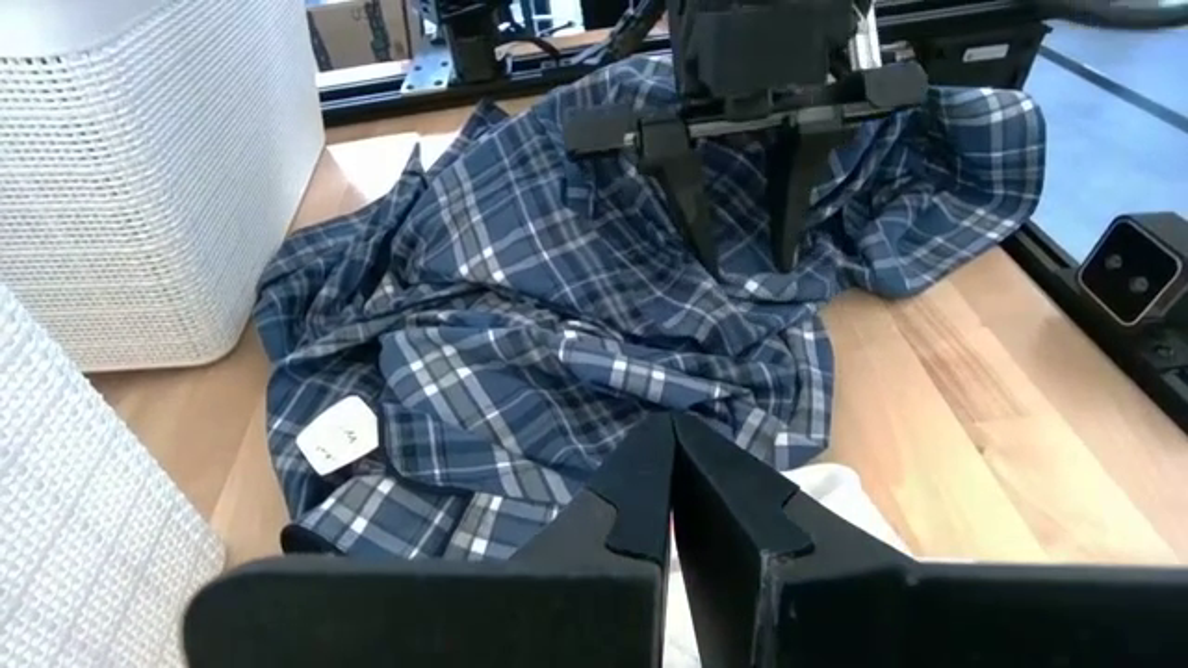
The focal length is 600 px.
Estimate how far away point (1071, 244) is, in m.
0.382
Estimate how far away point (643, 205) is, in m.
0.326
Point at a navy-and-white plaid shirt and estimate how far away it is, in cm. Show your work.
Pixel: (505, 305)
Endpoints: (268, 402), (1042, 159)
Apparent size = √((1042 - 268)² + (402 - 159)²) = 811 px
Physical size ≈ 46.1 cm
Distance from the camera = focal length · physical size / apparent size = 600 · 46.1 / 811 = 34.1 cm
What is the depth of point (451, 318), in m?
0.298
